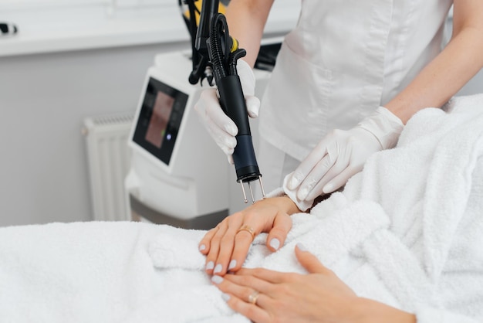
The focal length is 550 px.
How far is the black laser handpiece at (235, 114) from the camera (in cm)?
91.4
